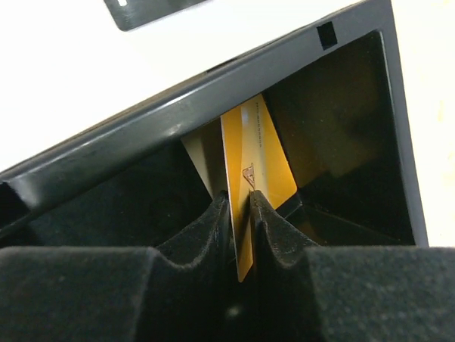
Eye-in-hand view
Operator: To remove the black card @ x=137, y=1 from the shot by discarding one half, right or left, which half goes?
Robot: left
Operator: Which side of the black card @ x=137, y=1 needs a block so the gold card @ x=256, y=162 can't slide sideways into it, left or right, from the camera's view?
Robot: right
